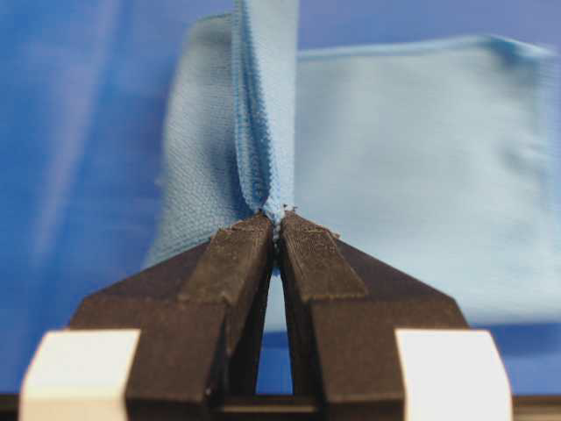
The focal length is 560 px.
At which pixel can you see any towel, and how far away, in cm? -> [421, 167], 24.5 cm
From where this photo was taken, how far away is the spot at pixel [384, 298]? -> Somewhere near 9.5 cm.
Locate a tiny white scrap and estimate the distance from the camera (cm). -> I can't tell, because I don't see any tiny white scrap.
